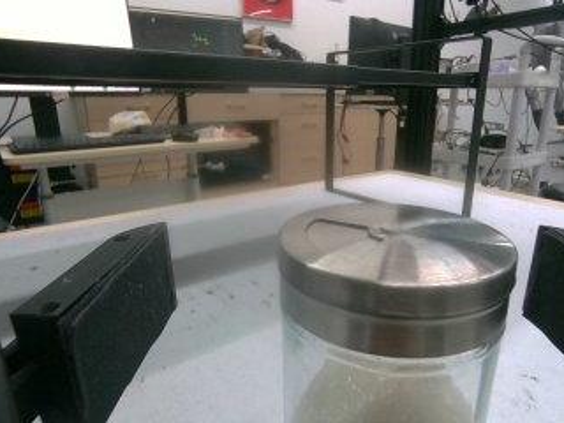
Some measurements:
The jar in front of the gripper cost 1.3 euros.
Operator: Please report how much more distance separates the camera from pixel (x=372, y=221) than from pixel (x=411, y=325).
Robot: roughly 2.7 centimeters
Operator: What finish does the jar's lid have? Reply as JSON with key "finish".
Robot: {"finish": "brushed metal"}
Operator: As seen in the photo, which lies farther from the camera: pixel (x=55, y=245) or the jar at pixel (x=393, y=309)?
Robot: pixel (x=55, y=245)
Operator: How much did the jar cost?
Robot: The jar cost 1.3 euros.
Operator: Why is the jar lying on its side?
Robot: The jar isn't lying on its side; it is standing upright.
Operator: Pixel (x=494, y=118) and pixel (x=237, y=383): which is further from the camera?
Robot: pixel (x=494, y=118)
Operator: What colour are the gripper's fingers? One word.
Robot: Black
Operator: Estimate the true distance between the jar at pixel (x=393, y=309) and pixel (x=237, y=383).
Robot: roughly 14.4 centimeters
